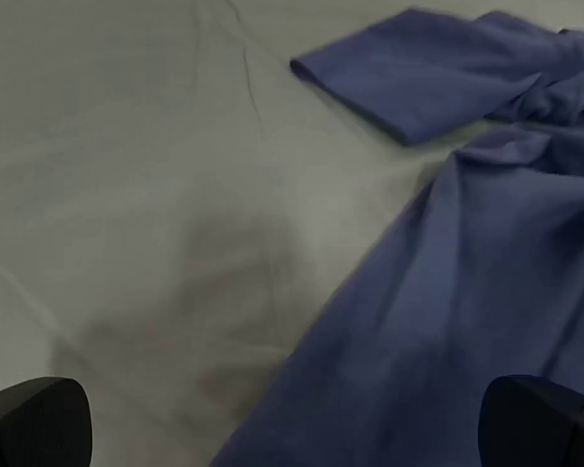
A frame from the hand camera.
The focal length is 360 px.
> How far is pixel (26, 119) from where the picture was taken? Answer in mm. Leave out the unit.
148
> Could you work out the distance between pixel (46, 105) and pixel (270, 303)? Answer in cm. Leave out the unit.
15.6
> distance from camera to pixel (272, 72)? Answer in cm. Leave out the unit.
17.5
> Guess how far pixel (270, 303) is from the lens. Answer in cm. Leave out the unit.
11.7
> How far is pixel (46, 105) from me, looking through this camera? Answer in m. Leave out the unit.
0.154
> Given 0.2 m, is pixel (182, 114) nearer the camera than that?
Yes
